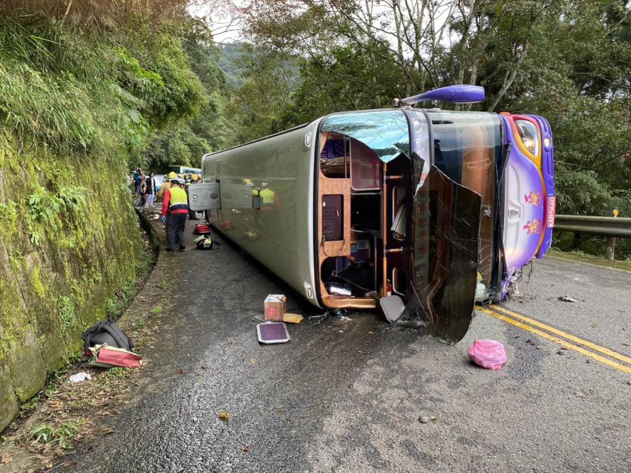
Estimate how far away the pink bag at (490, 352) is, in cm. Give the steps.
Endpoints: (467, 356), (507, 356)
True size ≈ 36.5 cm
Apparent size = 507 − 467 = 40 px
Focal length ≈ 400 px
Distance = focal length × true size / apparent size = 400 × 36.5 / 40 = 365.0 cm
